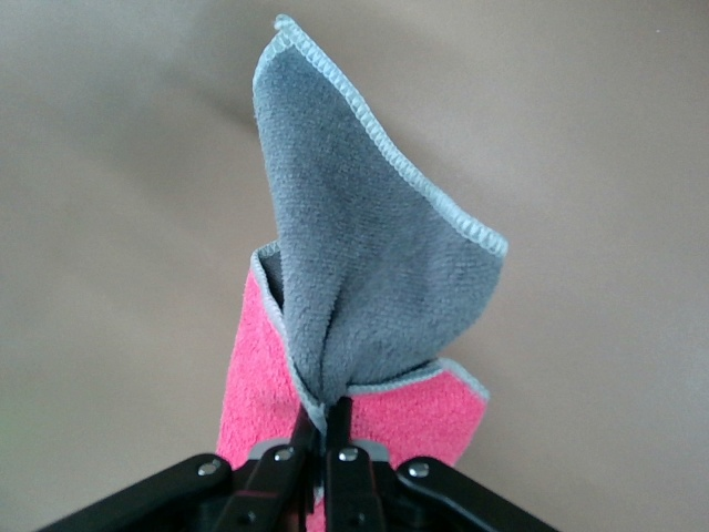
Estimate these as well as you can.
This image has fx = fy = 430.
The estimated depth of pixel (16, 358) from the camera is 19 in.
Of pixel (131, 309) and pixel (653, 186), the camera is farther from pixel (131, 309).
Comparing pixel (390, 167) with pixel (505, 372), the nearer to the camera is pixel (390, 167).
The distance from the camera to pixel (108, 490) is 18 in.
